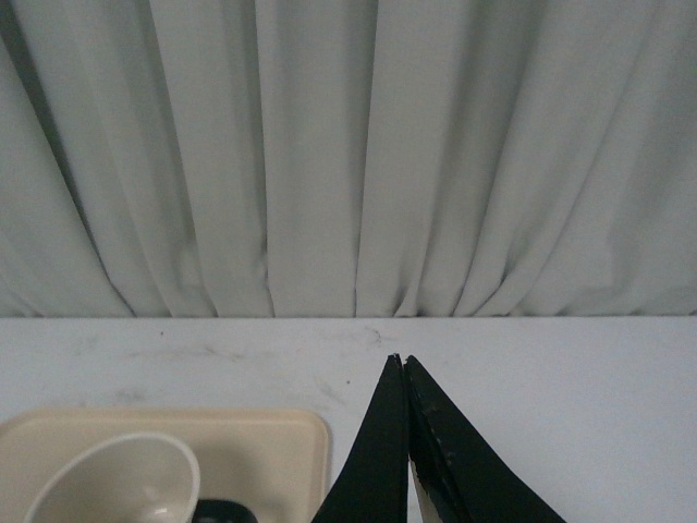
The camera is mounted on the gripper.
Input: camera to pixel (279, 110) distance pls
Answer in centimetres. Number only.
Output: 35.9
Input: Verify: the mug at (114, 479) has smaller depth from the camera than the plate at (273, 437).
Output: yes
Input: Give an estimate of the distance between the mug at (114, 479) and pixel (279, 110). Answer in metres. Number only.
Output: 0.302
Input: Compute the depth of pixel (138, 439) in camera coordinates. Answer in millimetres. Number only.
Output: 290
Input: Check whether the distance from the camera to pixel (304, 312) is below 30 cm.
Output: no
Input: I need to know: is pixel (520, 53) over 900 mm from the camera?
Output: no
